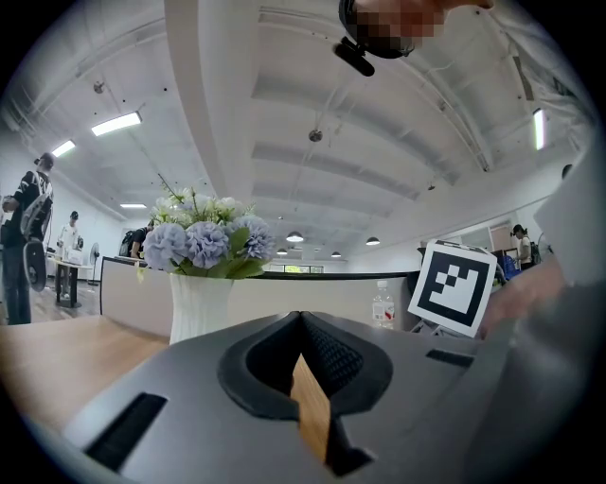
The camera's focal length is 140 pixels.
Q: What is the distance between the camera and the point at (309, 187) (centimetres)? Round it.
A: Approximately 384 cm.
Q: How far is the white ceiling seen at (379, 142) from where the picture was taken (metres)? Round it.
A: Approximately 2.34 m.
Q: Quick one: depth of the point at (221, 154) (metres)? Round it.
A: Approximately 1.30 m.
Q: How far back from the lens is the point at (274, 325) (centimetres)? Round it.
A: Approximately 8 cm.
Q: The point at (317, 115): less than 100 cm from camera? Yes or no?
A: No.
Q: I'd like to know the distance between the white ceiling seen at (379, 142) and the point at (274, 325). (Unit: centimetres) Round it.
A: Approximately 348 cm.
